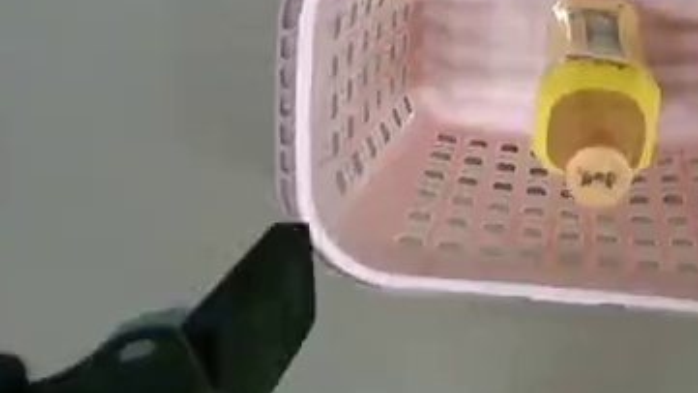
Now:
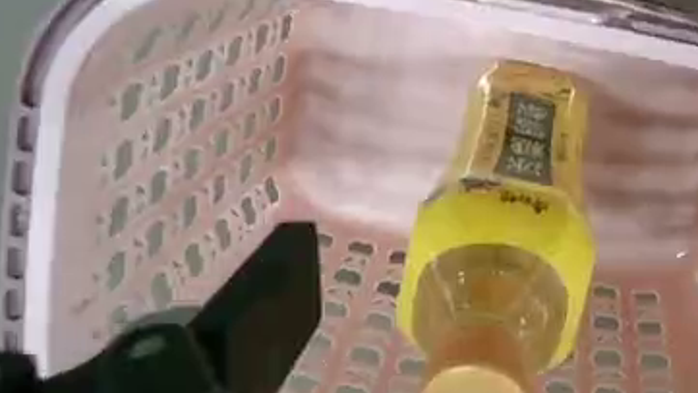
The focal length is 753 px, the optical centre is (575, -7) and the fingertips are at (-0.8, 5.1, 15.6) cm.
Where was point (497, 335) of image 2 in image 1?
[607, 134]
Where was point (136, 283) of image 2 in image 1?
[345, 156]
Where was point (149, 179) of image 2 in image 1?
[346, 83]
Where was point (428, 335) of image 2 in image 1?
[560, 143]
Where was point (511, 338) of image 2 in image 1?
[615, 136]
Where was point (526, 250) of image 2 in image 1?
[617, 91]
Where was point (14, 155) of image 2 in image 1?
[280, 63]
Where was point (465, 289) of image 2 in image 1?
[580, 113]
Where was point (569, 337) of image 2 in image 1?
[649, 148]
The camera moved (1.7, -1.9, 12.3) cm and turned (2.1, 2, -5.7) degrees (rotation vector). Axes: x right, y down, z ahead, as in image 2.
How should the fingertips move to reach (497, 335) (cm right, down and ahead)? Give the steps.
Same point in image 1: (607, 134)
Lens distortion: small
Without the rotation = (607, 134) rotated by (-2.1, -2, 5.7) degrees = (565, 164)
Disparity in y = 164 - 335 = -171 px
Pixels from centre = 164 - (-7) = 171 px
Depth = (focal length * move down - pixels from centre * move ahead) / disparity = (753 * (-1.9) - 171 * 12.3) / (-171) = (-1430.7 - 2103.3) / (-171) = -3534 / (-171) = 20.7 cm
Right of the camera = (x - centre x) * depth / focal length = (497 - 575) * 20.7 / 753 = -2.1 cm
Down from the camera = (y - centre y) * depth / focal length = (335 - (-7)) * 20.7 / 753 = 9.4 cm
Offset = (right, down, depth) - fingertips = (-2.1, 9.4, 20.7) - (-0.8, 5.1, 15.6) = (-1.3, 4.3, 5.1) cm
Would closing now pinch that exact spot? no
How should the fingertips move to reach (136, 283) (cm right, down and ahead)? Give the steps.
Same point in image 1: (345, 156)
Lens distortion: small
Without the rotation = (345, 156) rotated by (-2.1, -2, 5.7) degrees = (297, 162)
Disparity in x = 297 - 136 = 161 px
Pixels from centre = 297 - 575 = -278 px
Depth = (focal length * move right - pixels from centre * move ahead) / disparity = (753 * 1.7 - (-278) * 12.3) / 161 = (1280.1 - (-3419.4)) / 161 = 4699.5 / 161 = 29.2 cm
Right of the camera ≈ -17.2 cm
Down from the camera ≈ 11.4 cm
Offset = (right, down, depth) - fingertips = (-17.2, 11.4, 29.2) - (-0.8, 5.1, 15.6) = (-16.4, 6.3, 13.6) cm
Would closing now pinch that exact spot? no
